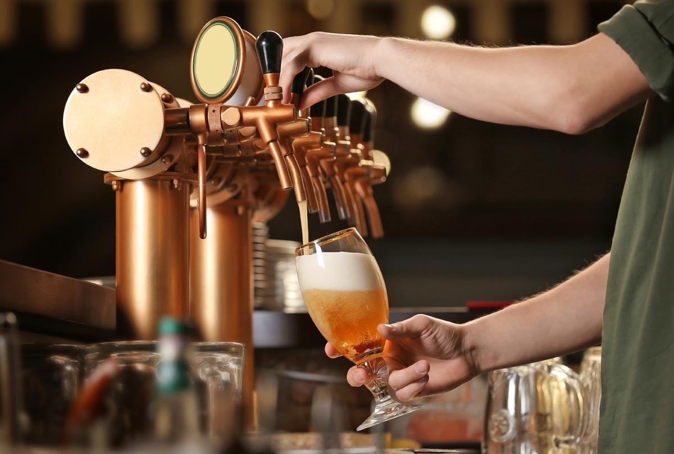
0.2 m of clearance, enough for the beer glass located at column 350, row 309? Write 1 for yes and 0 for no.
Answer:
1
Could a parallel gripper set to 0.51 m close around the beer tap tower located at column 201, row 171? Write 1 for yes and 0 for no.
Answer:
1
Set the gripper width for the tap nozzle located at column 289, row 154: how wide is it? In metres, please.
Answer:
Around 0.02 m
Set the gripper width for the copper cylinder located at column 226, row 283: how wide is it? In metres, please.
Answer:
Around 0.07 m
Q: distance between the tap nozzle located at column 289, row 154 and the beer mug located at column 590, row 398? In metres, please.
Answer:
Around 0.61 m
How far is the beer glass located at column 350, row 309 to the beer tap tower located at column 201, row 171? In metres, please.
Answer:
Around 0.21 m
